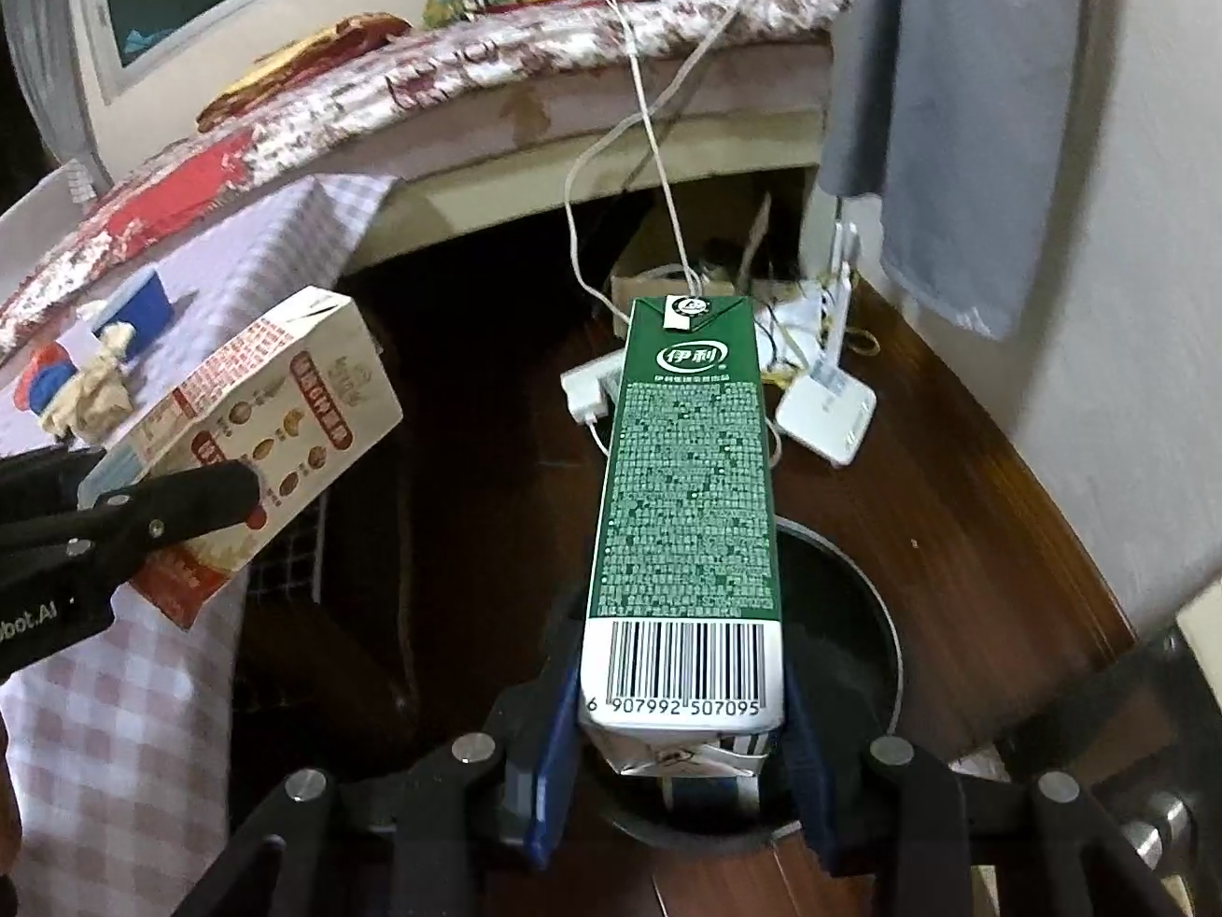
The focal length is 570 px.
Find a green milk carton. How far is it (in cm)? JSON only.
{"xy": [680, 675], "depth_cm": 10.0}
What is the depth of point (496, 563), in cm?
68.3
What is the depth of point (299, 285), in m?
0.417
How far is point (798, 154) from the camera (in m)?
0.753
